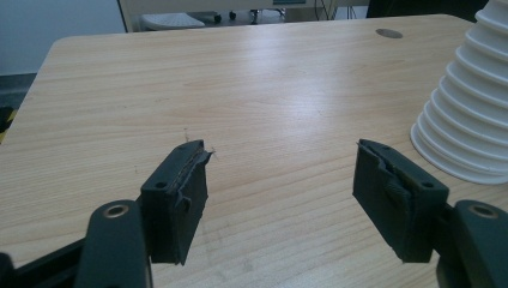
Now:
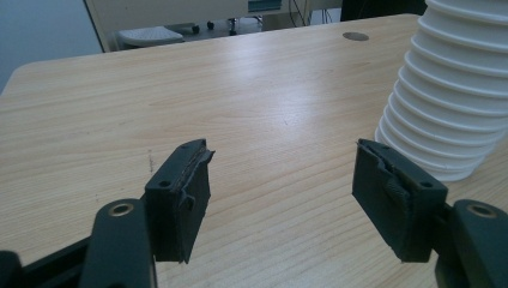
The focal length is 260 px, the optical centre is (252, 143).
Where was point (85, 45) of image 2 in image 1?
[111, 25]
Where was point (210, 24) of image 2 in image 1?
[232, 14]
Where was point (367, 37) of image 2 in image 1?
[400, 35]
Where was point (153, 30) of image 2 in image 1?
[176, 16]
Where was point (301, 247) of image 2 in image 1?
[337, 234]
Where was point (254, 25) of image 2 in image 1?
[276, 18]
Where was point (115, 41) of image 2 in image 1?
[138, 24]
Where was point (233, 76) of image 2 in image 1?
[265, 63]
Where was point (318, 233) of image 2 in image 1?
[354, 221]
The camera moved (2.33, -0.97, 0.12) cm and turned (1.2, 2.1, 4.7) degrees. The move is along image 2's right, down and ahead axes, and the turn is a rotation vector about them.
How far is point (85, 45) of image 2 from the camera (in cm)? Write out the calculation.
Same point in image 1: (111, 25)
Lens distortion: small
Without the rotation = (111, 25) rotated by (-1.2, -2.1, -4.7) degrees = (91, 41)
Disparity in x = 91 - 85 = 6 px, too small to triangulate
Estimated depth ~ 125.8 cm
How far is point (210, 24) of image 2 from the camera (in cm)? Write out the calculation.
Same point in image 1: (232, 14)
Lens distortion: small
Without the rotation = (232, 14) rotated by (-1.2, -2.1, -4.7) degrees = (212, 23)
Disparity in x = 212 - 210 = 2 px, too small to triangulate
Estimated depth ~ 218.1 cm
